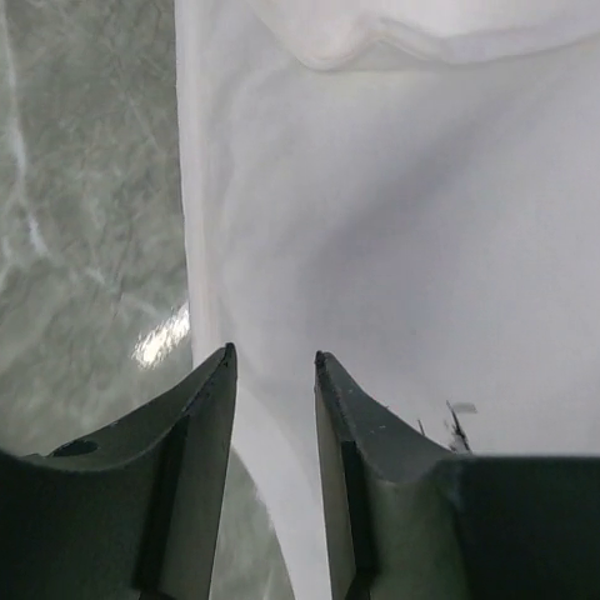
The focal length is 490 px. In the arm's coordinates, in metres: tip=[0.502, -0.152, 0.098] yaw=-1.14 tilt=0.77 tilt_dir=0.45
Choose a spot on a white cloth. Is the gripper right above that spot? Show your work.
White cloth: at (473, 230)
Where the gripper would land: (287, 320)
Offset right in the image: about 0.085 m
Offset up in the image: about 0.043 m
Image right, in the arm's axes = (cos(yaw), sin(yaw)) = (cos(-1.14), sin(-1.14)) = (0.418, -0.909)
Image up, in the arm's axes = (-sin(yaw), cos(yaw)) = (0.909, 0.418)
Move = offset right * image right + offset up * image up = 0.085 * (0.418, -0.909) + 0.043 * (0.909, 0.418) = (0.075, -0.059) m
Goal = tip + move = (0.502, -0.152) + (0.075, -0.059) = (0.577, -0.211) m
Length of the move = sqrt(0.075^2 + (-0.059)^2) = 0.095 m
Lined up (within 0.02 m)? 0.095 >= 0.02, so no
